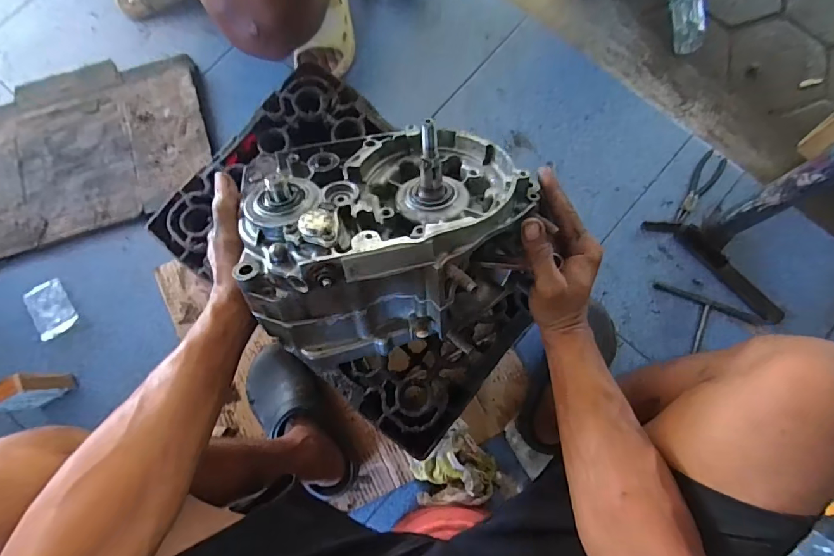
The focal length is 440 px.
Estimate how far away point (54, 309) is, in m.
0.778
